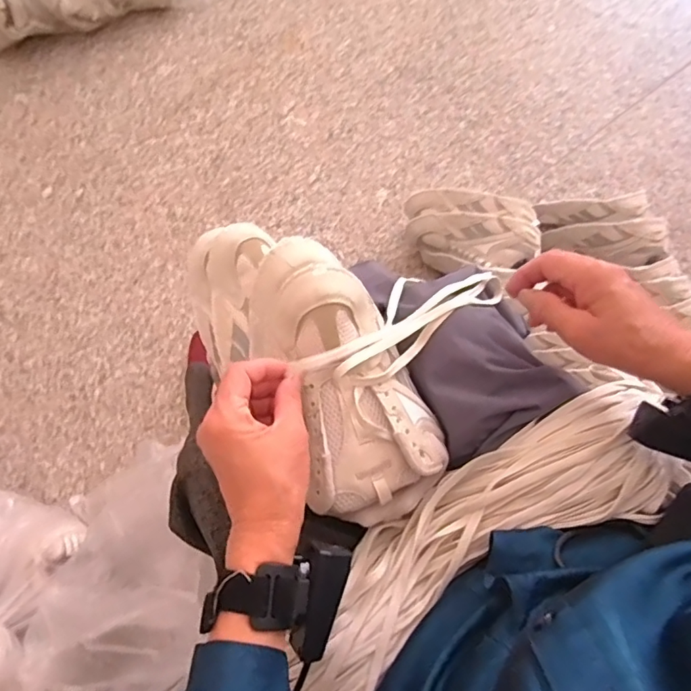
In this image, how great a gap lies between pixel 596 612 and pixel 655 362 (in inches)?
6.88

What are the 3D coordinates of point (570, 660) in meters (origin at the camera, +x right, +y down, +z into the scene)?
(0.104, 0.145, 0.233)

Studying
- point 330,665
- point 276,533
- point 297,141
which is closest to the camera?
point 276,533

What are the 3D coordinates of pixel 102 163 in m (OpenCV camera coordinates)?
(-0.490, -0.366, 1.025)

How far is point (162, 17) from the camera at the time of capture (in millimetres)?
1124

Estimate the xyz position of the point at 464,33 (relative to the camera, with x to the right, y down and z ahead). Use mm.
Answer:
(257, -675, 1098)

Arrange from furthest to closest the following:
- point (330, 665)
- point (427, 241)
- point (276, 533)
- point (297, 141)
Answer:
point (297, 141), point (427, 241), point (330, 665), point (276, 533)

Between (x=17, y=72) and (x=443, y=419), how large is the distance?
3.937 feet

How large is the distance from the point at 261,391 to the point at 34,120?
3.356 feet

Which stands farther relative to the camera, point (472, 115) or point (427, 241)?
point (472, 115)

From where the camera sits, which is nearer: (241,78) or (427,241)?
(427,241)

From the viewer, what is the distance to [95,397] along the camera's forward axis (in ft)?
2.96

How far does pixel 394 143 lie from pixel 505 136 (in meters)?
0.22

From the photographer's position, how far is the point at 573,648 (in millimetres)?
237

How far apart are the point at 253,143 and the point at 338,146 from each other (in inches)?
6.85

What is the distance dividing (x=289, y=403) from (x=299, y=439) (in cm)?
2.9

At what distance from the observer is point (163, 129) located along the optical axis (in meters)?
1.05

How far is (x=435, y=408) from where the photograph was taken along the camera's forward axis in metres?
0.44

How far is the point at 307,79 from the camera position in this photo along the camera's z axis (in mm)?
1073

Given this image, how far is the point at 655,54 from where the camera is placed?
3.506ft

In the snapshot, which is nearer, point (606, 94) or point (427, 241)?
point (427, 241)

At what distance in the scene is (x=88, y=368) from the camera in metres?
0.91

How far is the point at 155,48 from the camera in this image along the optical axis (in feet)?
3.64
